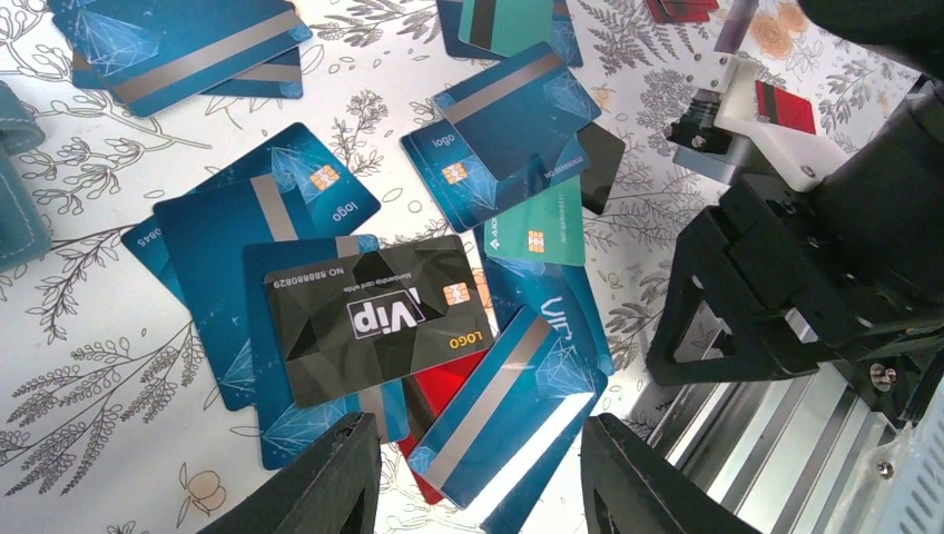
**Question:** From the camera's view, would pushing the black Vip card located at (379, 312) on its right side make it slide toward the teal card located at (536, 233)?
**Answer:** No.

**Question:** Which direction, right or left as seen in the image, should the teal card located at (536, 233) be nudged to get it closer to the black Vip card located at (379, 312)?
**Answer:** Left.

